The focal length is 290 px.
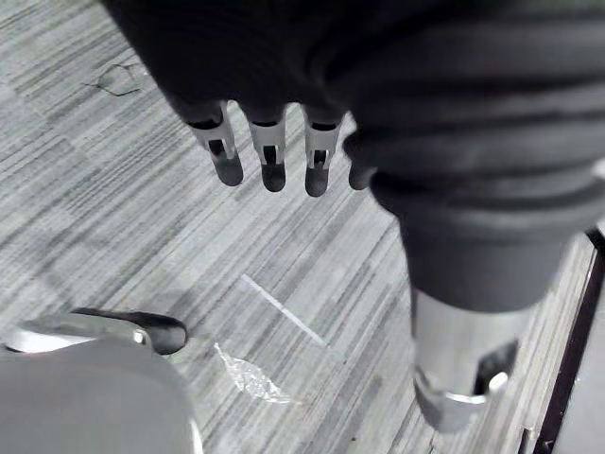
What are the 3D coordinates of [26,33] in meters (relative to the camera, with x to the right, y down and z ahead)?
(-0.511, -0.366, 0.503)

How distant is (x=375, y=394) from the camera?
0.641 metres

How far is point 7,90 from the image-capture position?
0.483m

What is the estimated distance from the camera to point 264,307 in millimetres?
586

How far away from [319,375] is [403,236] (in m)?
0.596

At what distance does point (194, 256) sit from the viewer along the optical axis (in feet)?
1.816

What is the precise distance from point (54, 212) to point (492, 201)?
0.632 metres

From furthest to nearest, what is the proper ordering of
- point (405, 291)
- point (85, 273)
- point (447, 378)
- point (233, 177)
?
point (405, 291) > point (85, 273) > point (233, 177) > point (447, 378)

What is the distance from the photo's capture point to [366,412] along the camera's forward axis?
0.626 meters

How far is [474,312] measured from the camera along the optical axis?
0.084 m

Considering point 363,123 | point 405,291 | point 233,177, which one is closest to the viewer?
point 363,123

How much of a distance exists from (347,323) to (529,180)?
2.031 feet

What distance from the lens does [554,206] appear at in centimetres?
6.4

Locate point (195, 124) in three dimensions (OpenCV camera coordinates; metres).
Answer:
(-0.045, -0.044, 0.114)

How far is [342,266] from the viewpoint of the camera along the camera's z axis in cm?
66.4

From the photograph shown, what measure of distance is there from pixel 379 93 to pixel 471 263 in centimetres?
5.0

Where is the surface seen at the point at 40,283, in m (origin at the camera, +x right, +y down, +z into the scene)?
(-0.437, 0.078, 0.463)

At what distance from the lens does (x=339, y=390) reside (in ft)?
2.012

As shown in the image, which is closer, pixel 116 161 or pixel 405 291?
pixel 116 161

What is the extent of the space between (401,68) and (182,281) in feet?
1.831

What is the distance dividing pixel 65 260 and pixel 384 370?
2.186ft

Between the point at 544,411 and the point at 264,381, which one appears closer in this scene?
the point at 264,381
